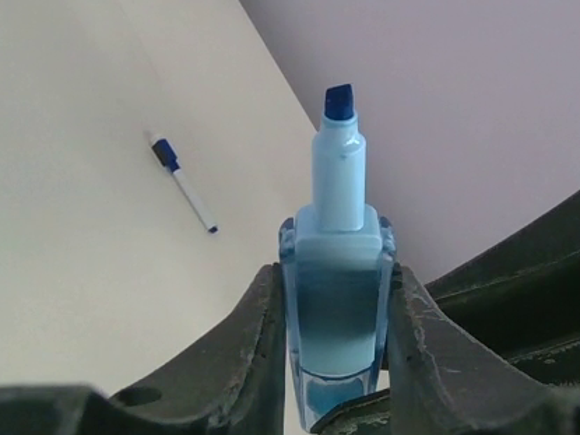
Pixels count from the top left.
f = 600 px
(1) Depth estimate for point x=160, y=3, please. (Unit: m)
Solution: 0.730m
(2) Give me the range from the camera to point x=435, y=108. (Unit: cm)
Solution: 76.9cm
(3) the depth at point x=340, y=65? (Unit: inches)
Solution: 33.0in
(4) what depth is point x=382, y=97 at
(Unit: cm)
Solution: 81.0cm
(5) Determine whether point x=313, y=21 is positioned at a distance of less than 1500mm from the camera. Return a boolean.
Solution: true
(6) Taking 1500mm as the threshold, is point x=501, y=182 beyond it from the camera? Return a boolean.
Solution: false
